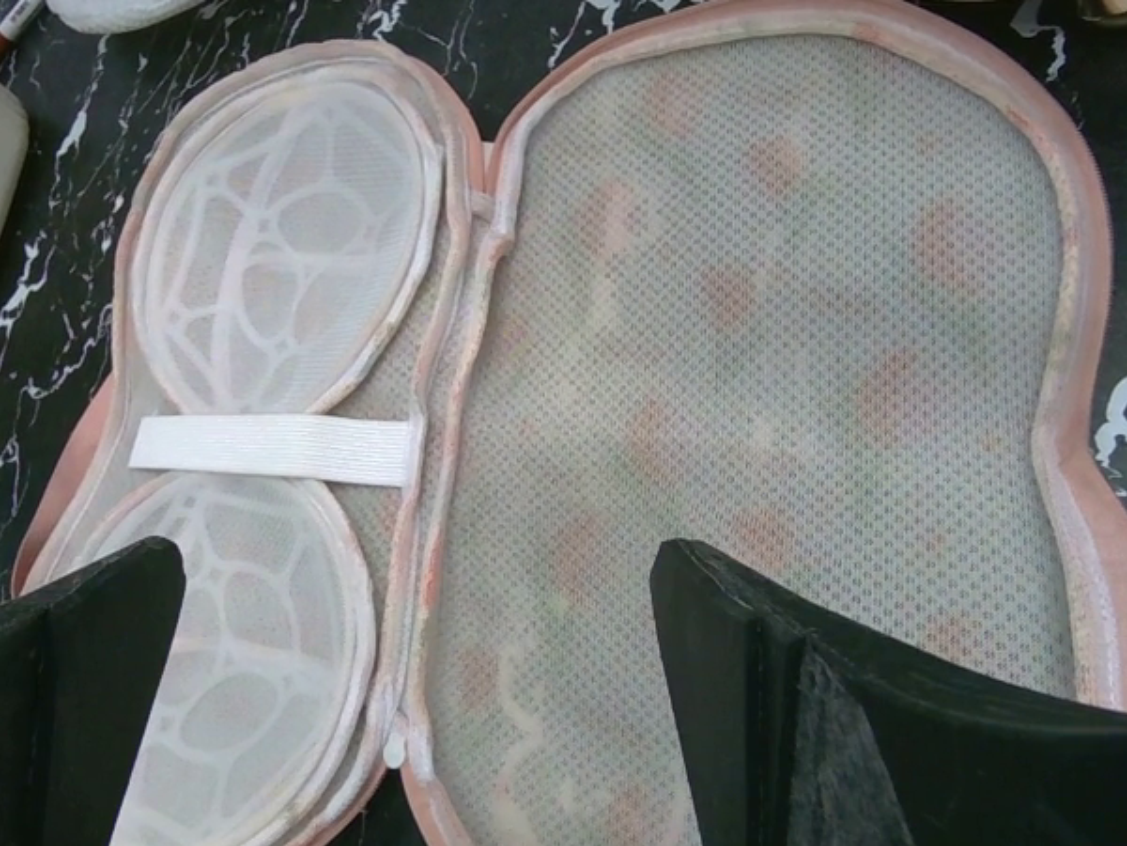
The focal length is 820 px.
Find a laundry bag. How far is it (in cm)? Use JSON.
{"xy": [771, 416], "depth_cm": 24.3}
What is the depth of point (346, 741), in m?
0.249
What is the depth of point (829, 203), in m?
0.248
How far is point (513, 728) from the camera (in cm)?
25.4
